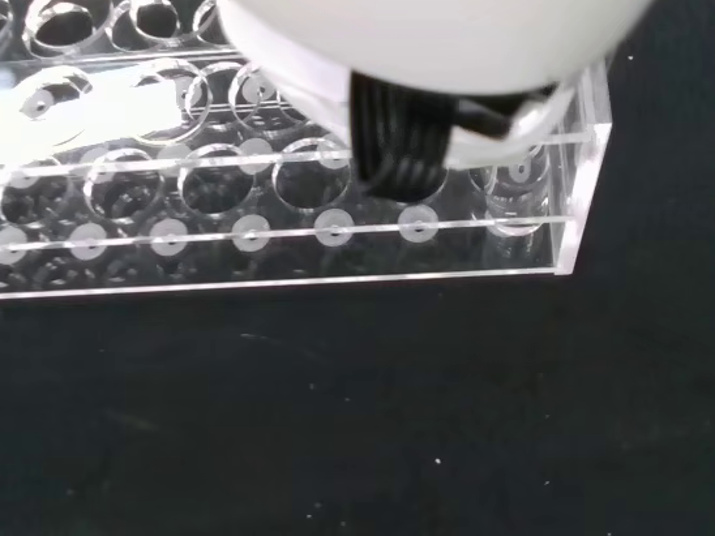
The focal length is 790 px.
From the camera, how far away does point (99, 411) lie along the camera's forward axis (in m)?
0.215

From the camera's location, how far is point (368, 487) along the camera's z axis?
19.8 centimetres

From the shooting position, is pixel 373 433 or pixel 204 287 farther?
pixel 204 287

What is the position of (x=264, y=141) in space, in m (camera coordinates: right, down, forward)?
(-0.026, -0.036, 0.227)

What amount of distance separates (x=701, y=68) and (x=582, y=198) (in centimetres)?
7.0

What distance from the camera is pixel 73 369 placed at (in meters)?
0.220

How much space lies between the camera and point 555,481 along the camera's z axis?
0.193m

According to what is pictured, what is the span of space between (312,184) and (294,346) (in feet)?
0.157

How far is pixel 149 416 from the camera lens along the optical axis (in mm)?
212

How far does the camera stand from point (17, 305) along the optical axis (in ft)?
0.753

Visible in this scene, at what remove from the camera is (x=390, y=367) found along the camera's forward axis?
0.685 feet

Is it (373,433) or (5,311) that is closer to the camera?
(373,433)

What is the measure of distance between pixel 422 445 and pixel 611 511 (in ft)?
0.155

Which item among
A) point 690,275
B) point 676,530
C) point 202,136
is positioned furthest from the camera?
point 202,136

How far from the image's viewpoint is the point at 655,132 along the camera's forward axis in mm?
225

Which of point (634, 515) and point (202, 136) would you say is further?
point (202, 136)

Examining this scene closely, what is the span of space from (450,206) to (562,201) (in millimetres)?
32

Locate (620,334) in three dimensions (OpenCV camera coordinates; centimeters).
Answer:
(6.8, 1.7, 20.4)

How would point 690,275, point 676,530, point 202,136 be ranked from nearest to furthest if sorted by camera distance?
1. point 676,530
2. point 690,275
3. point 202,136

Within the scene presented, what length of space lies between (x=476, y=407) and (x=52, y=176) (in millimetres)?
138

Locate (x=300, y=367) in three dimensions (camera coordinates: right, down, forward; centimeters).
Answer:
(-1.5, 2.6, 21.2)

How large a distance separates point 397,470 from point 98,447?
7.8 centimetres

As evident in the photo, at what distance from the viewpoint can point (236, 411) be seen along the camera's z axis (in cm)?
21.0
